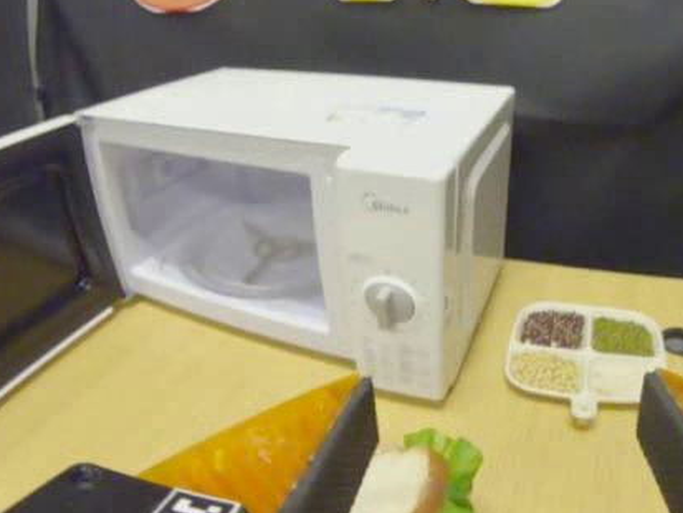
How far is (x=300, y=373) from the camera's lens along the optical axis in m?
0.519

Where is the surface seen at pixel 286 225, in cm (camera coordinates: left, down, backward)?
(7.5, -4.5, -71.7)

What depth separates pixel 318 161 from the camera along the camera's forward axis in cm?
39.9

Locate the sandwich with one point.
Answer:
(402, 503)

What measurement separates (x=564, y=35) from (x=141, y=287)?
667 mm

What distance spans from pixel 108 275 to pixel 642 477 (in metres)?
0.591

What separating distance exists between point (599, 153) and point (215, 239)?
1.792 ft

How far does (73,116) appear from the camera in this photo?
49.5 centimetres

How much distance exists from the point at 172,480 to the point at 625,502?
36.4 centimetres

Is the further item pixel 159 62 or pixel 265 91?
pixel 159 62

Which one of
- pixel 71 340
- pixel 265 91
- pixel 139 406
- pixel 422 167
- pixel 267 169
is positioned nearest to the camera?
pixel 422 167

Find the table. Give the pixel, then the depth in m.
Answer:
[118, 379], 0.513 m

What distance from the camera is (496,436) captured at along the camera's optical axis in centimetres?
41.5

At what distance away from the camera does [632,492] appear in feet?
1.077

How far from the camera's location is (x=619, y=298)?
580 millimetres

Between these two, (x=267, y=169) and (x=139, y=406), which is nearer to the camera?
(x=267, y=169)

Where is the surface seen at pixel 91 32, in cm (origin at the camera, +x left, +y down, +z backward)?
(56.9, -48.5, -93.2)

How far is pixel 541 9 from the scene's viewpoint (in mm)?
602

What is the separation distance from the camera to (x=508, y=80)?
67.4cm
